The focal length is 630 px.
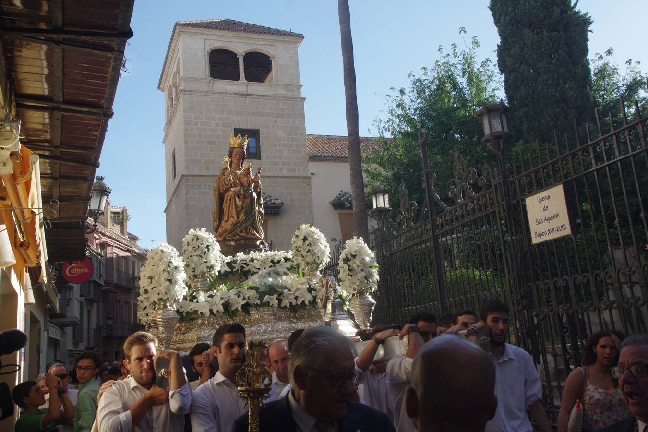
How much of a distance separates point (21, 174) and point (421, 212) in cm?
511

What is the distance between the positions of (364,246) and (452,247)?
120 cm

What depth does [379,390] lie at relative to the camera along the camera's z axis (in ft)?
14.3

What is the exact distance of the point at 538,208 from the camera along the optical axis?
610cm

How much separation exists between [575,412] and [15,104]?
5.25 metres

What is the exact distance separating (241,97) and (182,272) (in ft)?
78.3

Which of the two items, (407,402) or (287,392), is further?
(287,392)

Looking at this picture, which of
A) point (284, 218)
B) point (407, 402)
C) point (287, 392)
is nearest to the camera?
point (407, 402)

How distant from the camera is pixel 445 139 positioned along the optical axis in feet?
71.7

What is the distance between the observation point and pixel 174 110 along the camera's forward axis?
3108 cm

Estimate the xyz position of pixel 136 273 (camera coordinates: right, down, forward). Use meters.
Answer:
(-15.18, 4.69, 51.25)

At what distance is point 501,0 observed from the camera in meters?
19.9

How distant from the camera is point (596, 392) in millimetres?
4184

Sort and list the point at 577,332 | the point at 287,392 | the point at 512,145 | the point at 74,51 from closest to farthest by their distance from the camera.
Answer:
the point at 287,392
the point at 74,51
the point at 577,332
the point at 512,145

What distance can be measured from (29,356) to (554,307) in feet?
31.9

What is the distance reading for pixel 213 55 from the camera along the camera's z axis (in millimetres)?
32000

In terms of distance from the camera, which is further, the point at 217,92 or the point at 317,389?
the point at 217,92

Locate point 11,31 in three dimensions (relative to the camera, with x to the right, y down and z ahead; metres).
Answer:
(-2.17, -1.28, 4.39)

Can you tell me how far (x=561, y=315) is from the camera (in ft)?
19.1

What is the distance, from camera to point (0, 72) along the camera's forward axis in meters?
4.79

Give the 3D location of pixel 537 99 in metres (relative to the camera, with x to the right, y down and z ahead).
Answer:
(6.35, -3.46, 18.78)

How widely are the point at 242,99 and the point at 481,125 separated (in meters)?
13.1

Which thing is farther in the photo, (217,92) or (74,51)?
(217,92)
